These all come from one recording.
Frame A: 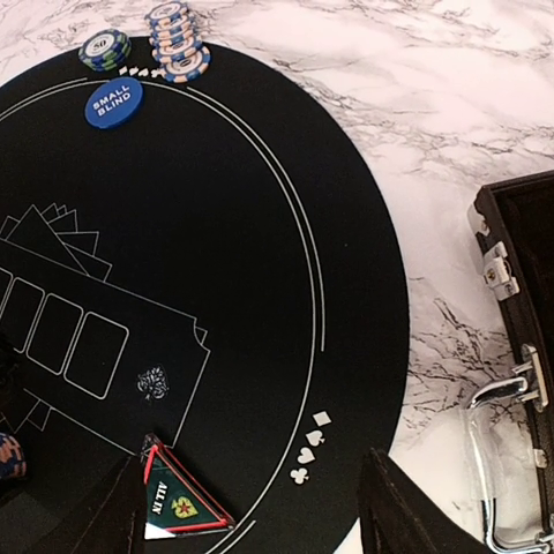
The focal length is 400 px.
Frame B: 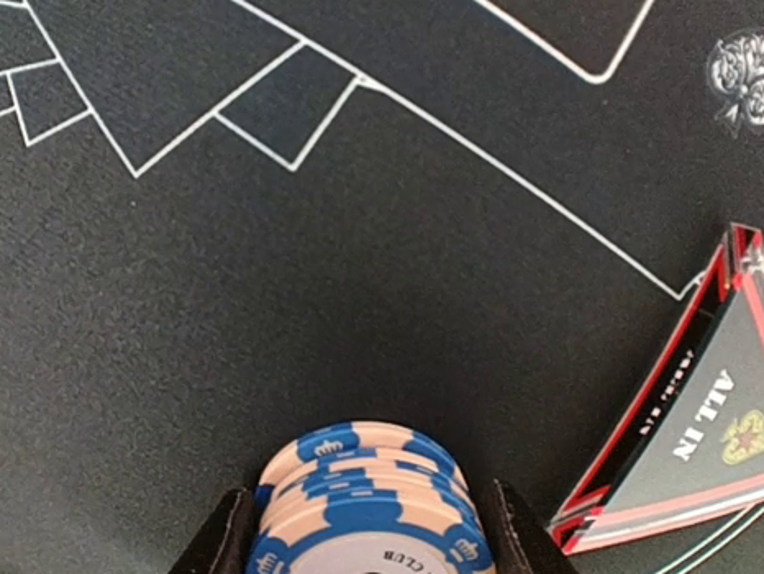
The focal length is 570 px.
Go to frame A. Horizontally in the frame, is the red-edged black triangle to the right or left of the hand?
left
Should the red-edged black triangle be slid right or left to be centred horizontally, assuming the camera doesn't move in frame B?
left
